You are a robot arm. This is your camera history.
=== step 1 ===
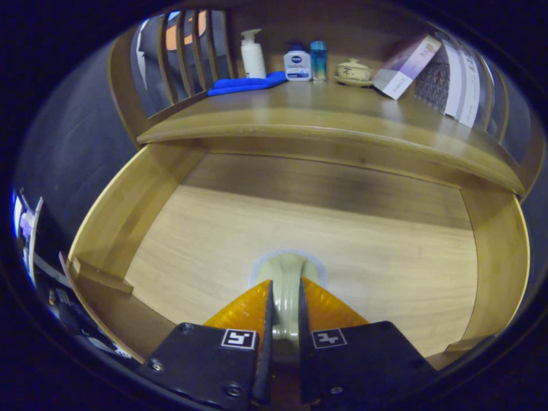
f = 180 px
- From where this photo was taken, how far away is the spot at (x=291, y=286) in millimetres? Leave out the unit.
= 125
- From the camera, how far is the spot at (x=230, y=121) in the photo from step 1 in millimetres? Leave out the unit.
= 163
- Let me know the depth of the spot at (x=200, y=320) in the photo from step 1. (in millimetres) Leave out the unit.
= 138
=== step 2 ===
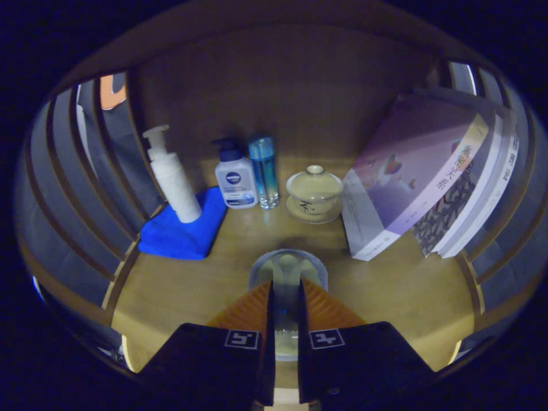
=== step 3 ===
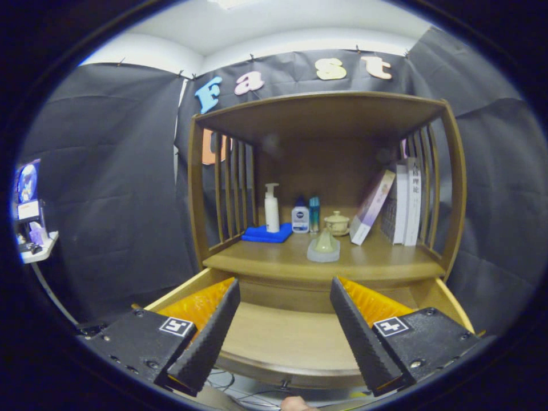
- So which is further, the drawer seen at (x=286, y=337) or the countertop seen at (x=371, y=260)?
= countertop
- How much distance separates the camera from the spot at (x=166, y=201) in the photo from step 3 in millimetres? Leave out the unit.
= 1068
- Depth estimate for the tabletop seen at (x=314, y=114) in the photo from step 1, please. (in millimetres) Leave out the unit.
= 152
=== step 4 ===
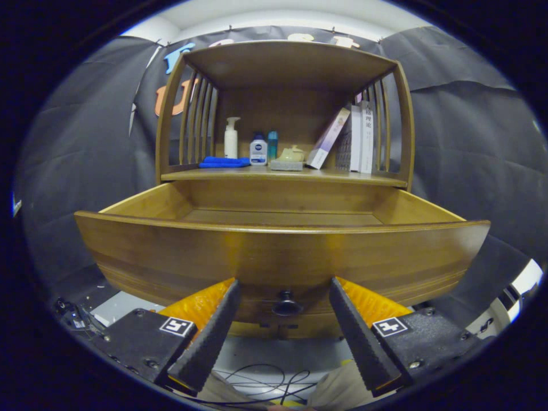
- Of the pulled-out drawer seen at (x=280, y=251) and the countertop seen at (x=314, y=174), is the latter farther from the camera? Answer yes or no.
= Yes.
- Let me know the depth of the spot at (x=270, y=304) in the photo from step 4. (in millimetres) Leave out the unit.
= 149
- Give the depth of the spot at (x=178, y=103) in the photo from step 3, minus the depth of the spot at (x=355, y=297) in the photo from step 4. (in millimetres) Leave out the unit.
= 999
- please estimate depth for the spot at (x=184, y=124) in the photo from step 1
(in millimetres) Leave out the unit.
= 187
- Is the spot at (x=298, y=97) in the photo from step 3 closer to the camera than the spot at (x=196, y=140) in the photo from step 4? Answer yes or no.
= Yes.
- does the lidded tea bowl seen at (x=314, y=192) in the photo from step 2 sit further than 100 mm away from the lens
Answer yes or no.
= Yes.
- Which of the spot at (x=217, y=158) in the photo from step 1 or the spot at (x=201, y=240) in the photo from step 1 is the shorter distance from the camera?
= spot at (x=201, y=240) in the photo from step 1
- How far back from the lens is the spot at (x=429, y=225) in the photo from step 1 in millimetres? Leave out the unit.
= 172
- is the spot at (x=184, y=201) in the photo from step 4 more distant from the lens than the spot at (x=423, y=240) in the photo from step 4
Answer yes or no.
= Yes.
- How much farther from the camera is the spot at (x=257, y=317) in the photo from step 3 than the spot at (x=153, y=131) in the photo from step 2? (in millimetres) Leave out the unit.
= 140
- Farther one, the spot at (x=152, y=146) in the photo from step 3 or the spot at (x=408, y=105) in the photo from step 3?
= spot at (x=152, y=146) in the photo from step 3
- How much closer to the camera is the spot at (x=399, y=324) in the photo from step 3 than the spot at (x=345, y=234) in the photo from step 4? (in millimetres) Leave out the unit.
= 68
